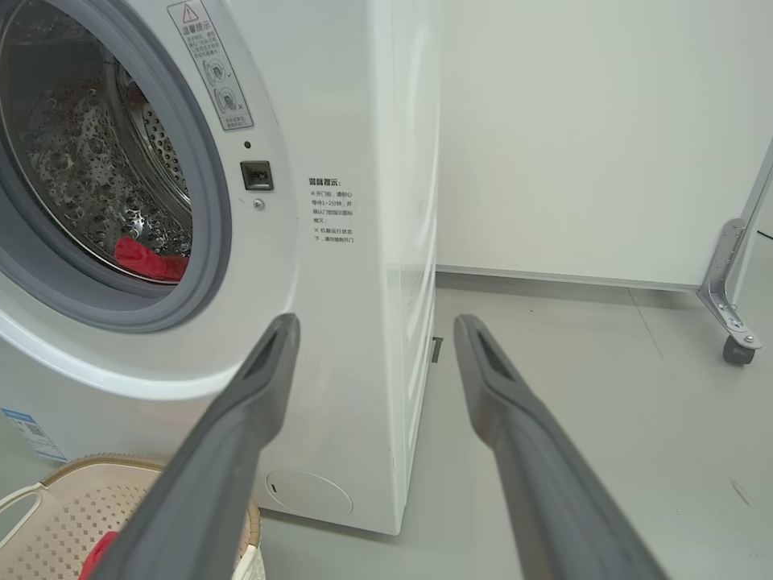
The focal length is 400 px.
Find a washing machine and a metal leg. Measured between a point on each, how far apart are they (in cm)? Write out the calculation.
Washing machine: pixel (147, 162), depth ≈ 68.9 cm
Metal leg: pixel (741, 345), depth ≈ 66.9 cm
Offset across the image ≈ 109.1 cm
Depth offset = 68.9 − 66.9 = 2.0 cm
Straight-line distance = √(offset across the image² + depth offset²) = √(109.1² + 2.0²) = 109.1 cm
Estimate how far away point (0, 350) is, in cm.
44.3
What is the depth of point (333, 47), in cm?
20.7
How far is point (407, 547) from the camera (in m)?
0.48
